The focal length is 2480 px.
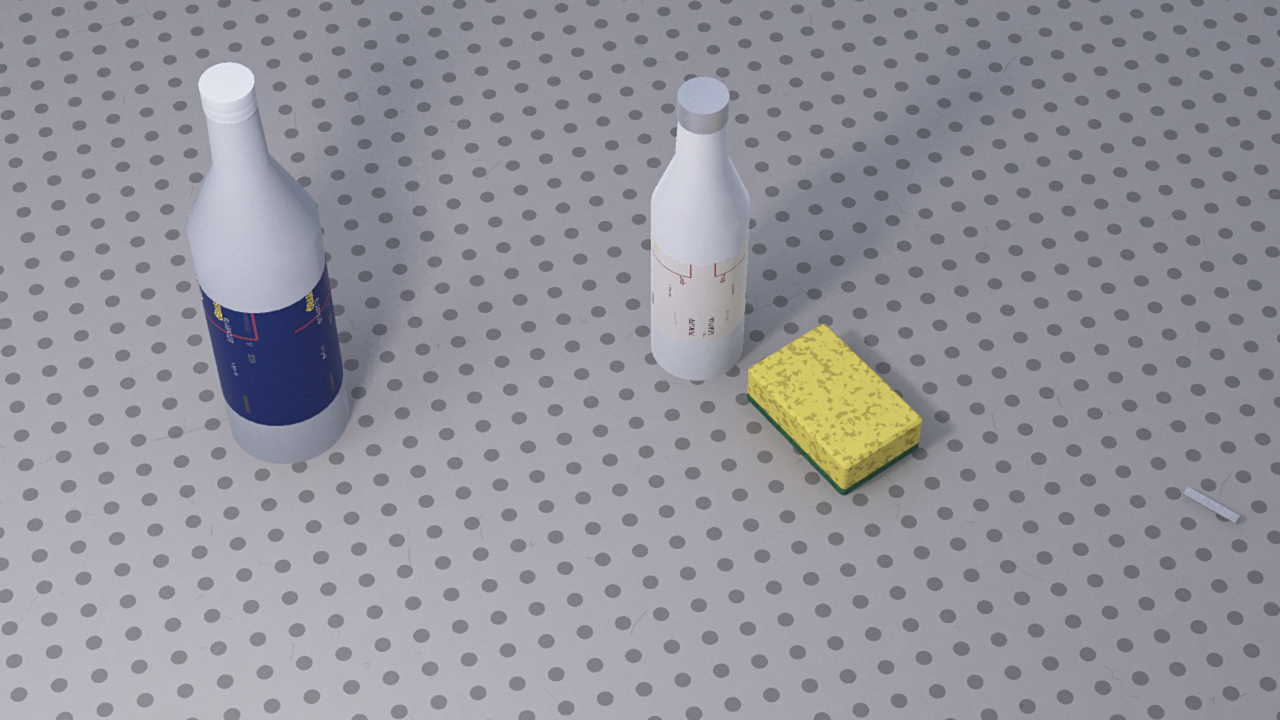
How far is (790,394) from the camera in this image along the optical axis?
1549mm

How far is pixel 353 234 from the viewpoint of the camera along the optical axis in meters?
1.673

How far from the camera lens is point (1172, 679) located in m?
1.458

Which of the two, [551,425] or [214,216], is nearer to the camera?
[214,216]

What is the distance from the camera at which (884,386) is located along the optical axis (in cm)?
155.3

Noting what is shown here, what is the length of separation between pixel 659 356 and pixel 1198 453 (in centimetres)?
34.6

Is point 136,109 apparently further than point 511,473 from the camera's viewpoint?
Yes

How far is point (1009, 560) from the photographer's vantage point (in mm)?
1510

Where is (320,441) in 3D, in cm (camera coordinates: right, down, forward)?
(-20.0, 5.1, 155.0)

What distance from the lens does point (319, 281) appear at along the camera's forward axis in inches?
57.22

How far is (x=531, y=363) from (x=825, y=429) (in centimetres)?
20.3

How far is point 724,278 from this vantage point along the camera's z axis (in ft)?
4.990

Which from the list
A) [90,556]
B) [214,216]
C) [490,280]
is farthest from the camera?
[490,280]

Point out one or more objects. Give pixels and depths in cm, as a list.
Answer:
- sponge (834, 409): 154.2 cm

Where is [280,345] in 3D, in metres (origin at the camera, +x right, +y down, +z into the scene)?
(-0.212, -0.009, 1.464)

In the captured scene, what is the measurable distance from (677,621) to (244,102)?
1.328 feet

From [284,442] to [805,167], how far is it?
0.419 metres

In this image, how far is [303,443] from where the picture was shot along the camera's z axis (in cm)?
154.3
